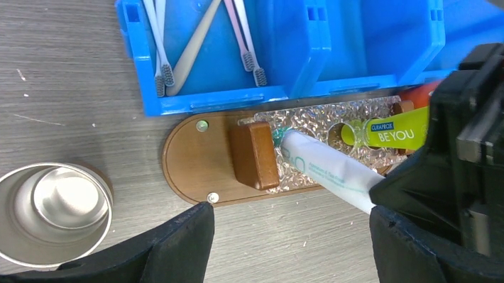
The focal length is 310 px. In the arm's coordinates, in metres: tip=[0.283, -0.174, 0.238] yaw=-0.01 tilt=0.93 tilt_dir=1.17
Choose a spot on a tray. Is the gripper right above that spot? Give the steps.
Tray: pixel (197, 160)
Where the gripper would land: (209, 182)
Offset right in the picture ≈ -0.012 m
Offset up in the picture ≈ 0.024 m
Picture right, in the arm's axes = (cos(yaw), sin(yaw)) = (cos(-0.01), sin(-0.01)) = (1.000, -0.010)
Picture up, in the arm's axes = (-sin(yaw), cos(yaw)) = (0.010, 1.000)
Move = offset right × picture right + offset up × picture up = -0.012 × (1.000, -0.010) + 0.024 × (0.010, 1.000) = (-0.012, 0.024) m
New position = tip + move = (0.283, -0.174) + (-0.012, 0.024) = (0.271, -0.150) m
Distance to move = √((-0.012)² + 0.024²) = 0.027 m
Lined up (within 0.02 m)? 0.027 ≥ 0.02, so no
